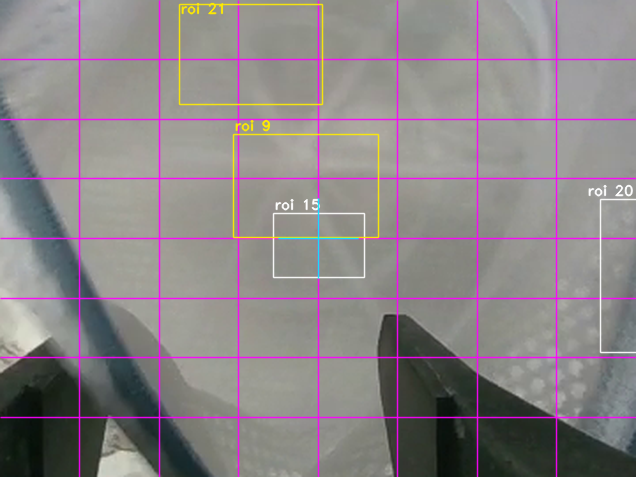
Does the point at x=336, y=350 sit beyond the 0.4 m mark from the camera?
No.

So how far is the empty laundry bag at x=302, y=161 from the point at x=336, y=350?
Roughly 0.061 m.

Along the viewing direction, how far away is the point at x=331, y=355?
Roughly 0.244 m.

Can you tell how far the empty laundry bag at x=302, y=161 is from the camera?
Roughly 0.242 m.

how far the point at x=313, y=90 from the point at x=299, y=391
Roughly 0.094 m.

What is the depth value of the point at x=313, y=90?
Roughly 0.238 m.

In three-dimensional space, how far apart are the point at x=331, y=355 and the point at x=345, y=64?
Roughly 0.091 m.

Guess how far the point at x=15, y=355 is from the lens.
Roughly 0.268 m.

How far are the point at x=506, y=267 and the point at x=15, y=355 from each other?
Roughly 0.172 m.

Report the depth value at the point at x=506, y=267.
Roughly 0.241 m.

